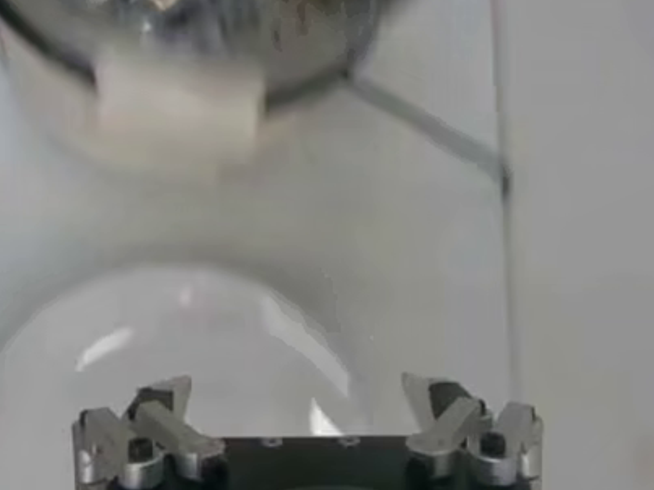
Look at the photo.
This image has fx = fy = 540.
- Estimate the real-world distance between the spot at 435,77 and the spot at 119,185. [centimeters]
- 35.2 centimeters.
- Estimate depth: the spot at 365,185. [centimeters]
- 52.7 centimeters.
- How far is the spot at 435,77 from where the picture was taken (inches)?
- 23.2 inches.
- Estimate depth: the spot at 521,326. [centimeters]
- 55.3 centimeters.
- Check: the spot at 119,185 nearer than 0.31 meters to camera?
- No.
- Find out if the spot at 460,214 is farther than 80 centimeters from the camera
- No.
